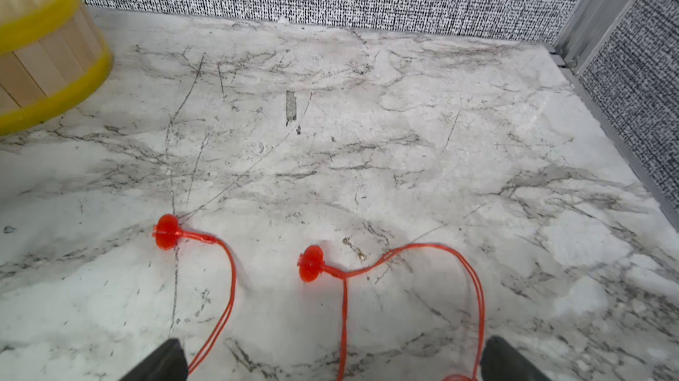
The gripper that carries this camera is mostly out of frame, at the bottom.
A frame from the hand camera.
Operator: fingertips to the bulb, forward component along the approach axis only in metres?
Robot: 0.07
